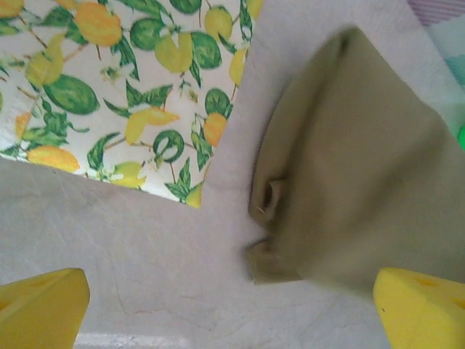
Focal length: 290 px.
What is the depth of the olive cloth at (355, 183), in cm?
27.3
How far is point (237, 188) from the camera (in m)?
0.280
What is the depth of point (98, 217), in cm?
21.3
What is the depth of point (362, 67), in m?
0.244
